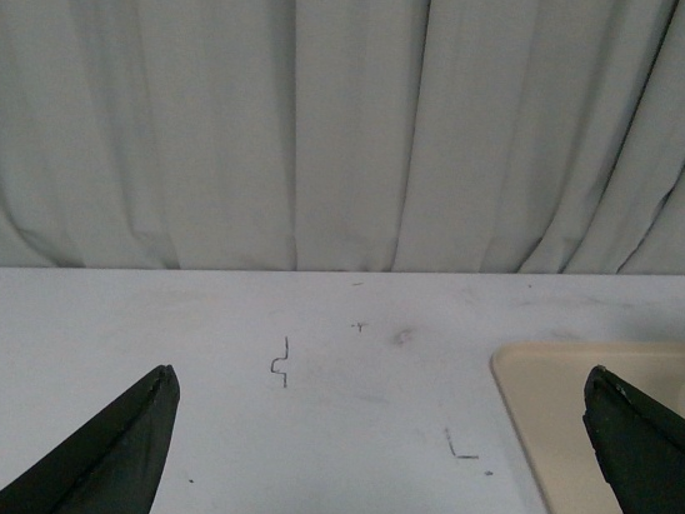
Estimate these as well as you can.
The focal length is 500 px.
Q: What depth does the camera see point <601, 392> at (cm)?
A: 9.6
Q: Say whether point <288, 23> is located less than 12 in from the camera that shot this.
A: no
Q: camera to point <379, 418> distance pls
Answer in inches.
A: 16.8
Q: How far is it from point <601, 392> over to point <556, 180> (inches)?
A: 20.6
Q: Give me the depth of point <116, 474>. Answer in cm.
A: 7.5
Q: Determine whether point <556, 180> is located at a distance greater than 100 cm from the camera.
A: no
